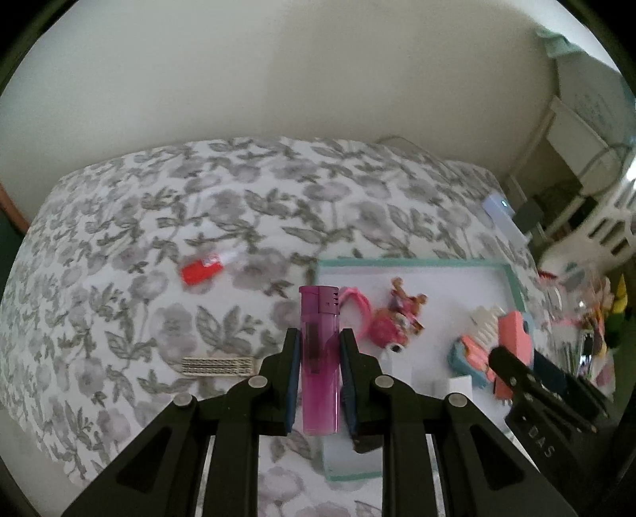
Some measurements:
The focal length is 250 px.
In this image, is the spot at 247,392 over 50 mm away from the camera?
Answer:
yes
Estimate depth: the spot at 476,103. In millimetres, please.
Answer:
roughly 344 mm
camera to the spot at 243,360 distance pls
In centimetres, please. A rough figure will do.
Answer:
roughly 23 cm
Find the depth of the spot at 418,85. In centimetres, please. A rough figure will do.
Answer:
roughly 34 cm
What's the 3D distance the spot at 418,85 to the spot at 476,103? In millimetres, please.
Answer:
roughly 145 mm
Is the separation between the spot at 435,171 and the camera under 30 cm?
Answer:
no
